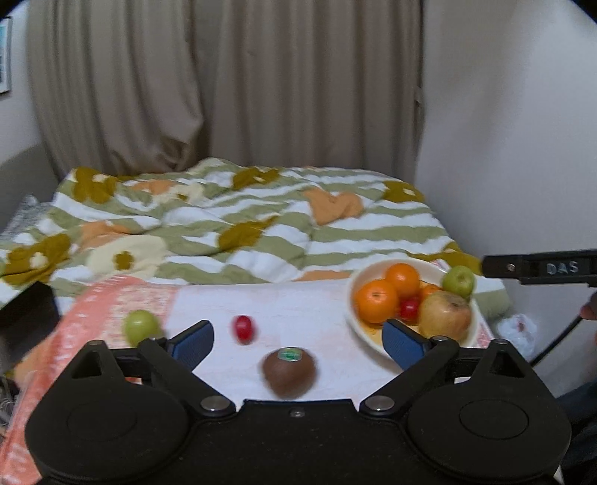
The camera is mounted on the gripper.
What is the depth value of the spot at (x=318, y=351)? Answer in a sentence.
The spot at (x=318, y=351) has a depth from the camera of 33.6 centimeters.

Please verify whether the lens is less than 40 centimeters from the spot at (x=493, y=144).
no

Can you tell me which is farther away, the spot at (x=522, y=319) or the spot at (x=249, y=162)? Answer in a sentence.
Ranking the spot at (x=522, y=319) and the spot at (x=249, y=162) by depth, the farther comes out as the spot at (x=249, y=162).

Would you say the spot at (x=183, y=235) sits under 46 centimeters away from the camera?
no

